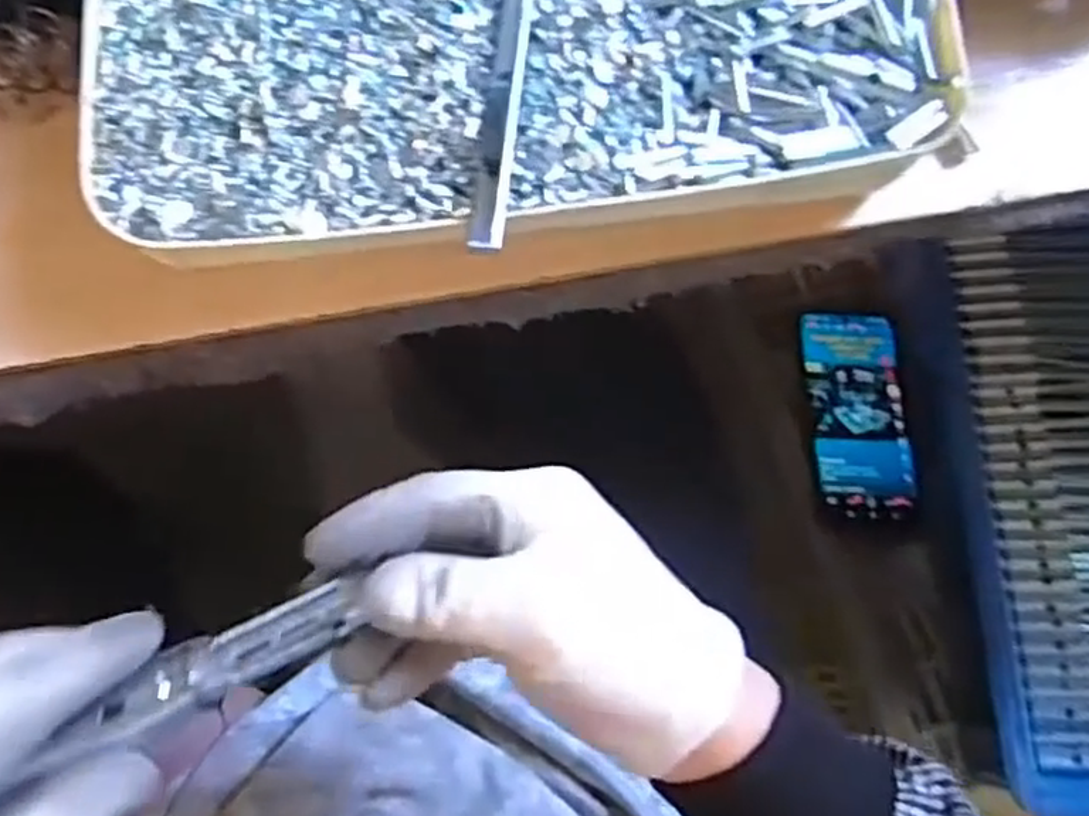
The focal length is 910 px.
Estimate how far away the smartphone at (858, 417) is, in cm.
66.7
